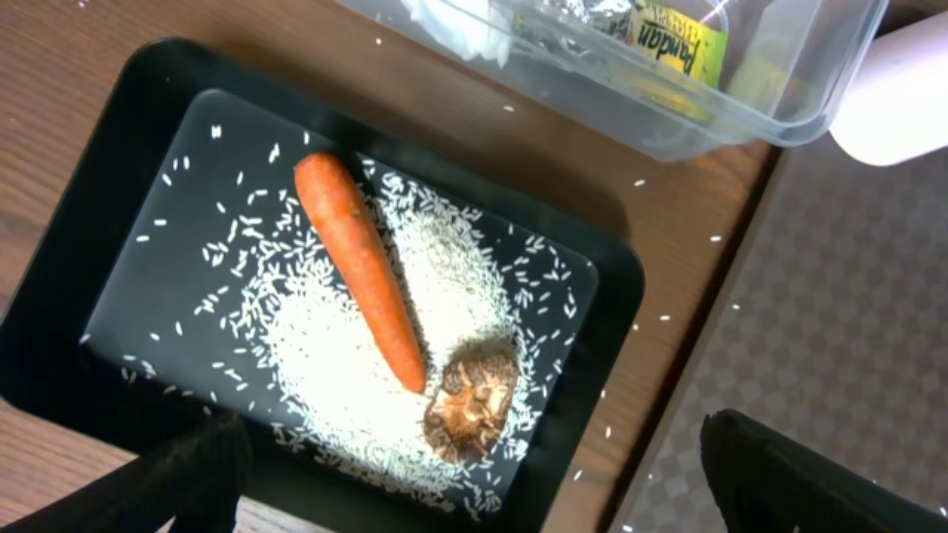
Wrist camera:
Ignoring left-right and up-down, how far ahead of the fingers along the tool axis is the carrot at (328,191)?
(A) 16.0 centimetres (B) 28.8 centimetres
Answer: A
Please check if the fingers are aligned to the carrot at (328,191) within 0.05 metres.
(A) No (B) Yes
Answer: A
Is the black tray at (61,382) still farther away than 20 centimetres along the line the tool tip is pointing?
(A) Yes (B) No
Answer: B
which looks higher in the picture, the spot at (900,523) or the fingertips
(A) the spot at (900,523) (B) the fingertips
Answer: B
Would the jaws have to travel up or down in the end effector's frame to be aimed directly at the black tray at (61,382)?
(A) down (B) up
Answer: A
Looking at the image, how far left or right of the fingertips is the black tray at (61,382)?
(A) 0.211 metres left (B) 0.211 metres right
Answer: A
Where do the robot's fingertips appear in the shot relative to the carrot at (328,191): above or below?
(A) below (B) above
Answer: A
